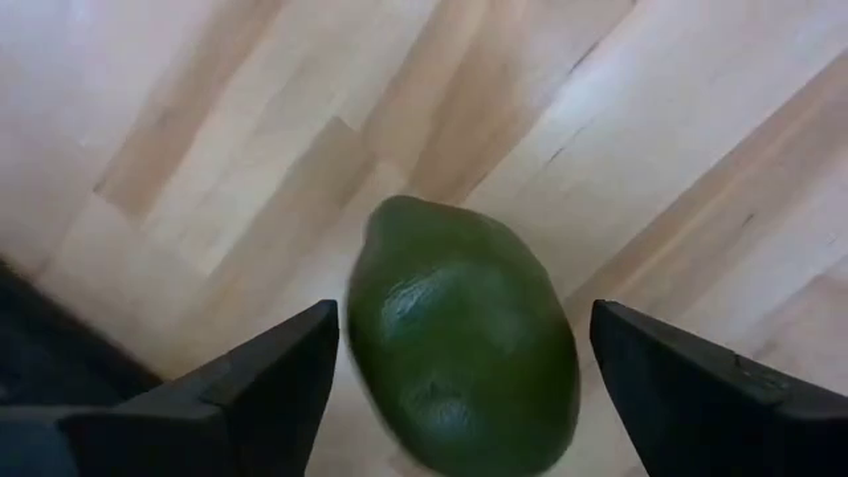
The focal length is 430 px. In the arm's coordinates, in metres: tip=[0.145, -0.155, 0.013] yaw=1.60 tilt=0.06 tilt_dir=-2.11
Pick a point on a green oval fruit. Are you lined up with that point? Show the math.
Green oval fruit: pixel (461, 337)
Where the gripper would land: (467, 317)
Gap right in the image ≈ -0.003 m
Gap up in the image ≈ 0.006 m (as if seen from straight overhead; perspective puts the point's pixel below the landing spot)
Image right, in the arm's axes = (cos(yaw), sin(yaw)) = (cos(1.60), sin(1.60)) = (-0.029, 1.000)
Image up, in the arm's axes = (-sin(yaw), cos(yaw)) = (-1.000, -0.029)
Move = gap right × image right + gap up × image up = -0.003 × (-0.029, 1.000) + 0.006 × (-1.000, -0.029) = (-0.006, -0.003) m
Target = tip + move = (0.145, -0.155) + (-0.006, -0.003) = (0.139, -0.158) m
Distance to move = √((-0.006)² + (-0.003)²) = 0.007 m
Lined up (within 0.02 m)? 0.007 < 0.02, so yes
